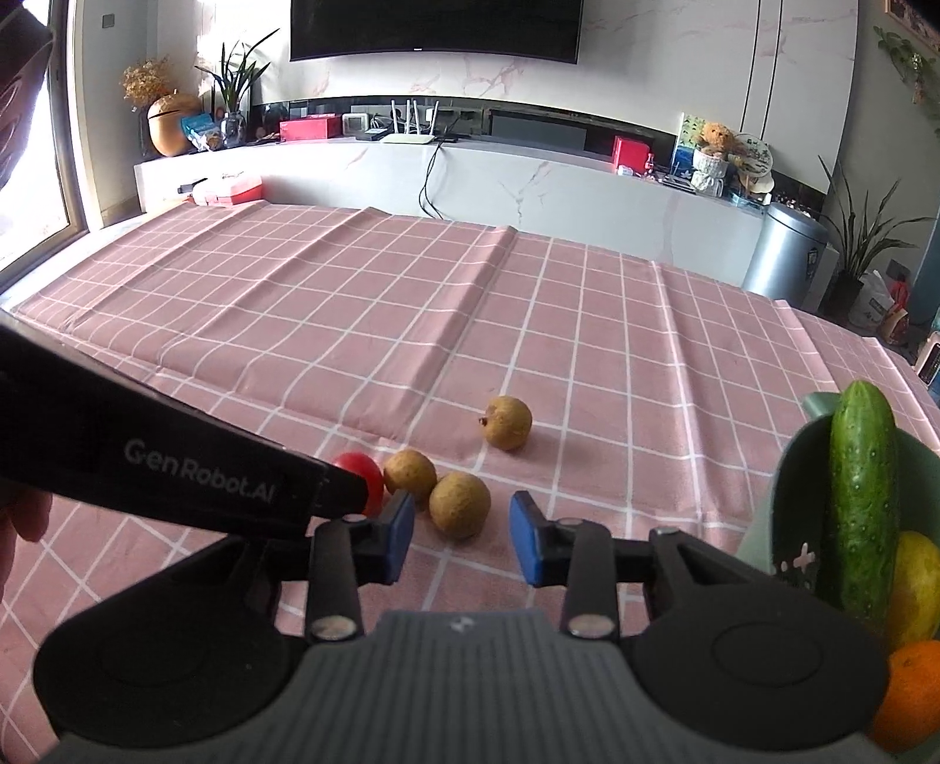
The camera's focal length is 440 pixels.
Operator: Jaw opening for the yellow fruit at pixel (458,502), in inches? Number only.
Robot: 1
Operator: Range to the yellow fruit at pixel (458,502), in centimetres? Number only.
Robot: 17
